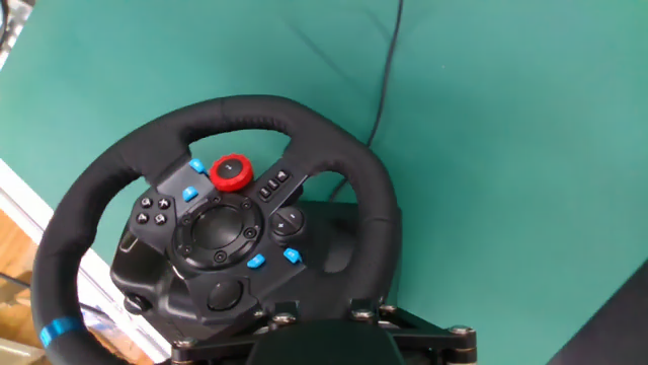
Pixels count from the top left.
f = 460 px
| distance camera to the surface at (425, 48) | 45.9 cm |
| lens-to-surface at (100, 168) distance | 37.2 cm |
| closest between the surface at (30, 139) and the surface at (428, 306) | the surface at (428, 306) |
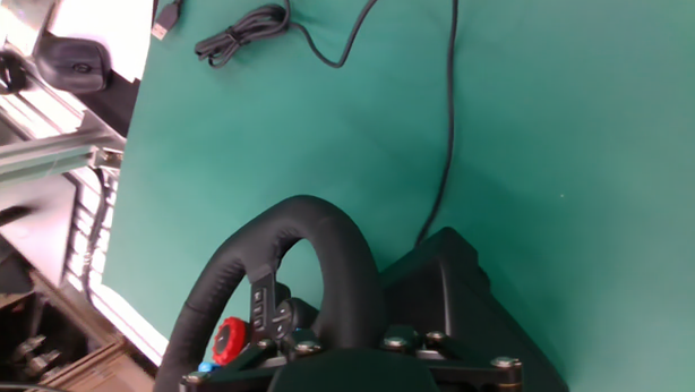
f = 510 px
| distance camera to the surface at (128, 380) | 207.8 cm |
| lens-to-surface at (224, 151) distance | 51.6 cm |
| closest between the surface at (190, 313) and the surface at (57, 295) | the surface at (190, 313) |
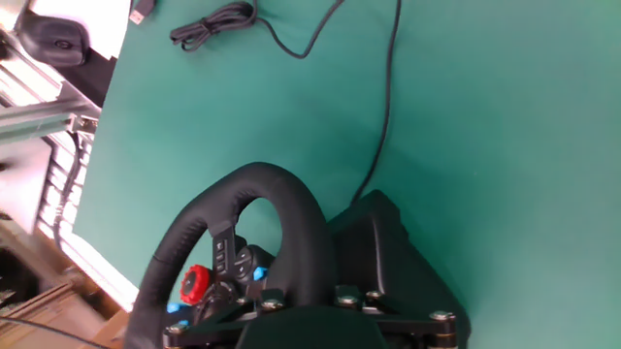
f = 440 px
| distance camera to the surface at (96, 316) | 206.1 cm |
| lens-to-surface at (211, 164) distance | 52.1 cm |
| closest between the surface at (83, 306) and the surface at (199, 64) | the surface at (199, 64) |
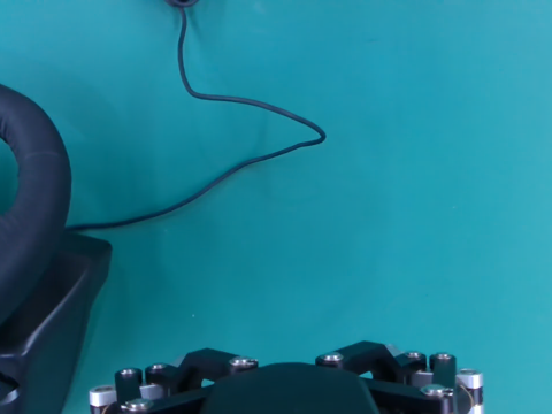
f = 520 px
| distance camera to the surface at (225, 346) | 44.4 cm |
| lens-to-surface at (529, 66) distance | 43.6 cm |
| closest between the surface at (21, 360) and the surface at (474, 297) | the surface at (21, 360) |
